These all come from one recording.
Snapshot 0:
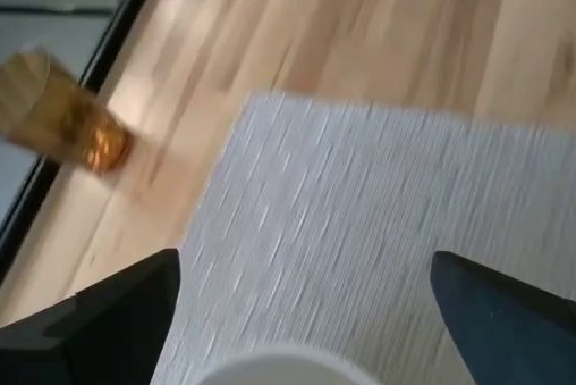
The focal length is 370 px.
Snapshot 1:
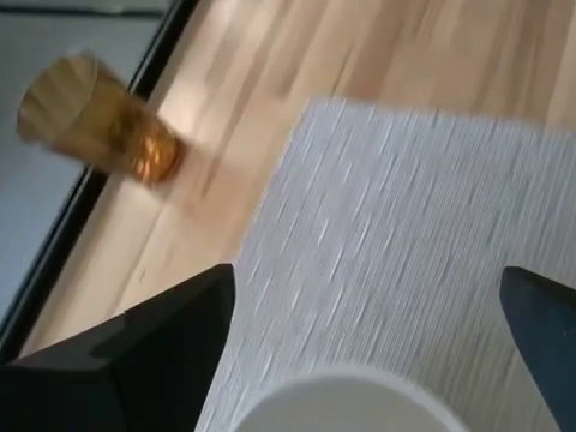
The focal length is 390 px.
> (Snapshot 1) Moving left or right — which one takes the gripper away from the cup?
Right.
